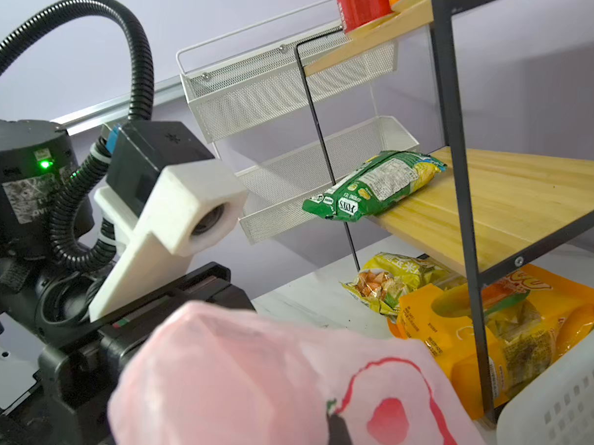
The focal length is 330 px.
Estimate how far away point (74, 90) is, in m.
0.55
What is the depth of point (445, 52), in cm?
18.3
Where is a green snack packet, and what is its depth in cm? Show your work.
Location: (392, 174)
Opposite edges: (324, 218), (424, 155)
Apparent span = √((424 - 324)² + (218 - 155)²) = 118 px
True span ≈ 14.6 cm
Distance = focal length · true span / apparent span = 330 · 14.6 / 118 = 40.8 cm
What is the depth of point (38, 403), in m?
0.35
